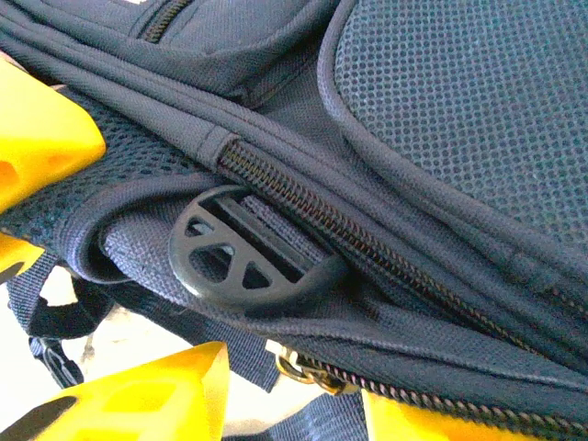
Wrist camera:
Q: What distance is the closed zip at (304, 199) from the camera at, in meters? Roughly is fine. Format: JSON
A: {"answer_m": 0.09}
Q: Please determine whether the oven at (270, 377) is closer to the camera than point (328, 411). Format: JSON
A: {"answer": null}
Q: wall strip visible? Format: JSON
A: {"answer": false}
